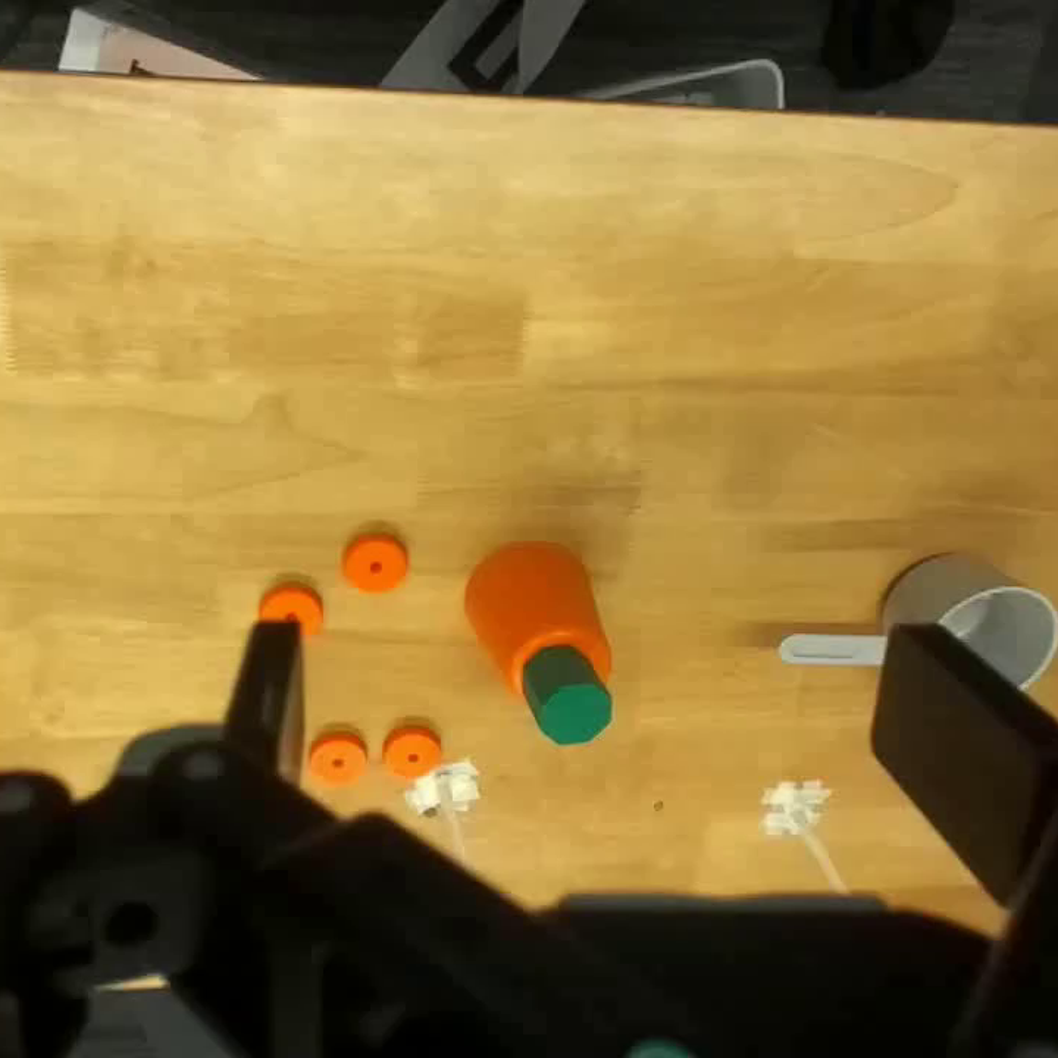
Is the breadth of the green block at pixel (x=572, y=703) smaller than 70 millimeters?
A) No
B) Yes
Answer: B) Yes
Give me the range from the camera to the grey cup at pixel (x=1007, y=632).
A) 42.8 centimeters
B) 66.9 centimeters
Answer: B) 66.9 centimeters
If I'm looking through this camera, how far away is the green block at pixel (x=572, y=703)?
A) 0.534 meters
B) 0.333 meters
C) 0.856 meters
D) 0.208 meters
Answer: A) 0.534 meters
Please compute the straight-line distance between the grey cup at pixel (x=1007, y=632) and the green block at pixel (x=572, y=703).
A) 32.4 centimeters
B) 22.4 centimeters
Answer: A) 32.4 centimeters
